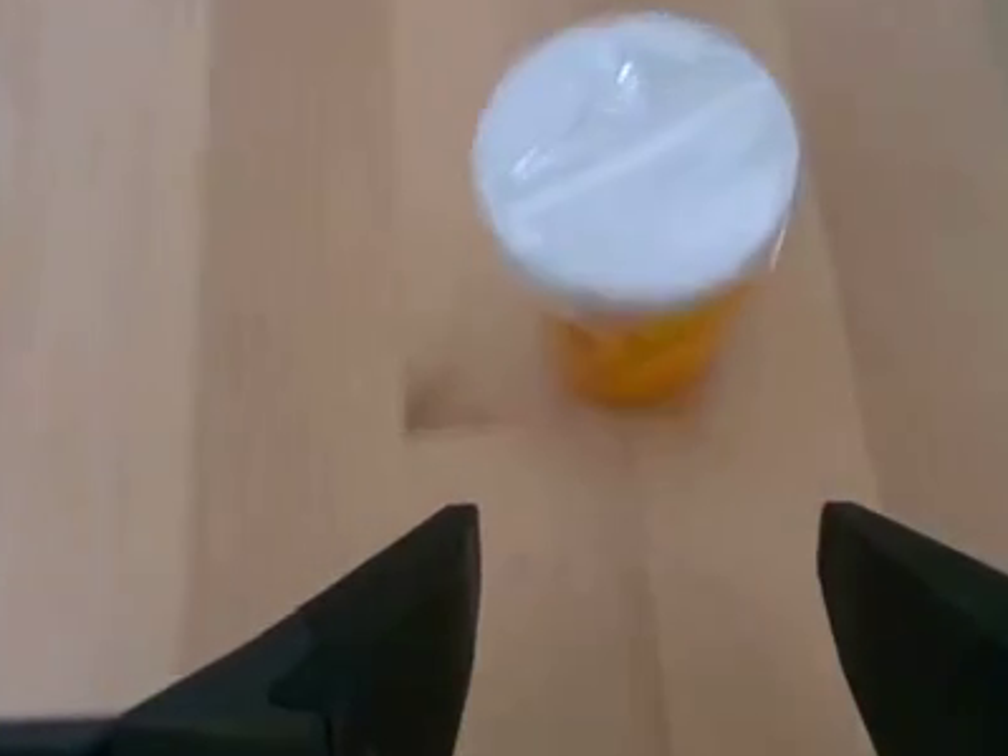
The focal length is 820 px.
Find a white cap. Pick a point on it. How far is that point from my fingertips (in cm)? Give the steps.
Where the fingertips would meet: pixel (647, 544), depth ≈ 10.9 cm
White cap: pixel (637, 132), depth ≈ 11.1 cm
Ahead = object depth - fingertip depth = 11.1 - 10.9 = 0.2 cm
Right of the fingertips ≈ -0.1 cm
Down from the fingertips ≈ -5.5 cm
Total distance = sqrt(ahead^2 + right^2 + down^2) = sqrt(0.2^2 + (-0.1)^2 + (-5.5)^2) = 5.5 cm
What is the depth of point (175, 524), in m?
0.169
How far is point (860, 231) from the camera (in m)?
0.178
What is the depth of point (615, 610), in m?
0.160
